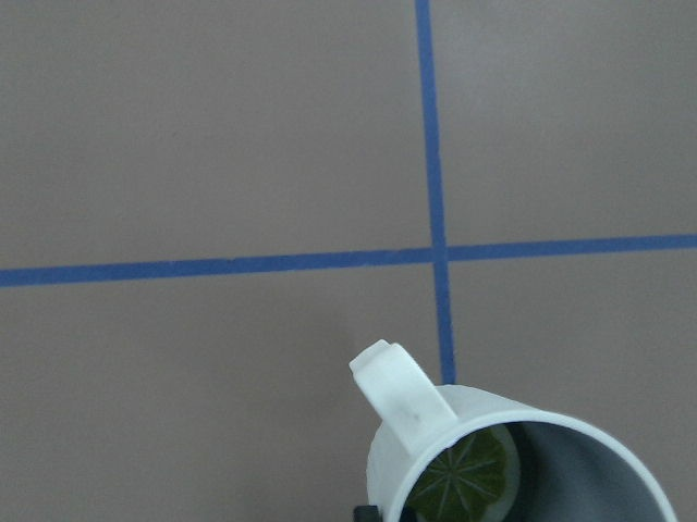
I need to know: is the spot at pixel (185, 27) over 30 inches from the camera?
no
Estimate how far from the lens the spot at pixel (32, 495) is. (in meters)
0.28 meters
